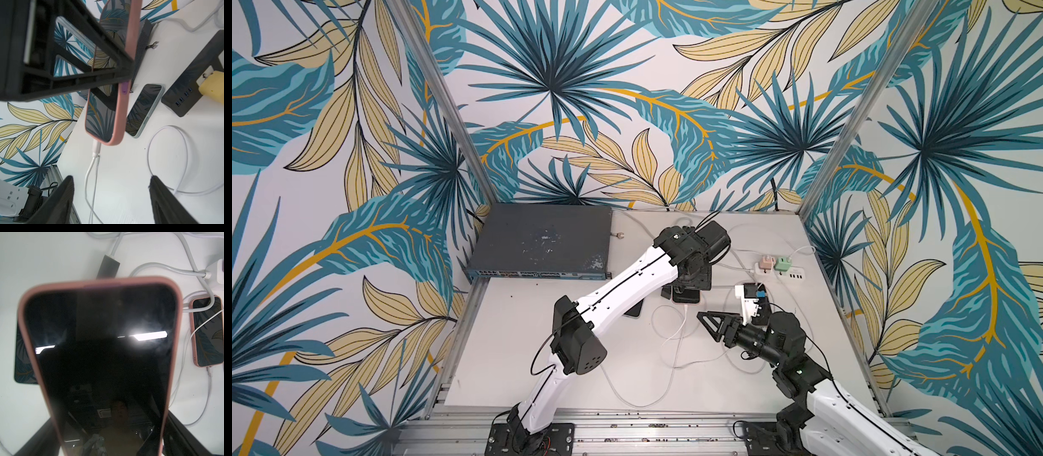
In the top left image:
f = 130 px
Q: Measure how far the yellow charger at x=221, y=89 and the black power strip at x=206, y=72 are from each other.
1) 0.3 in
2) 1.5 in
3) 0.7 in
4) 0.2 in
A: 2)
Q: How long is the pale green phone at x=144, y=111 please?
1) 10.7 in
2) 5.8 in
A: 2)
